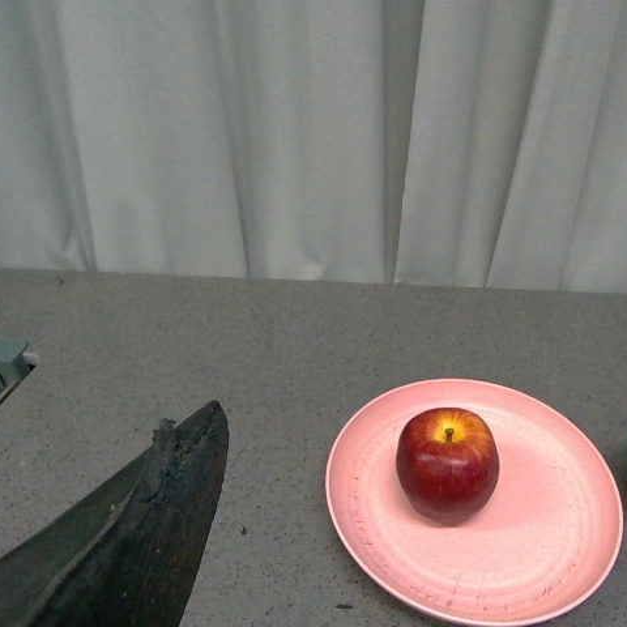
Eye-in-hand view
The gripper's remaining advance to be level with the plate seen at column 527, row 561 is 16 cm.
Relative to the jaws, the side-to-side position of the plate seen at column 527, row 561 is 9 cm right.
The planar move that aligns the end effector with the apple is 3 cm right and 20 cm down.
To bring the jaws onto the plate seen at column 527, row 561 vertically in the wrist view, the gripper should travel 27 cm down.
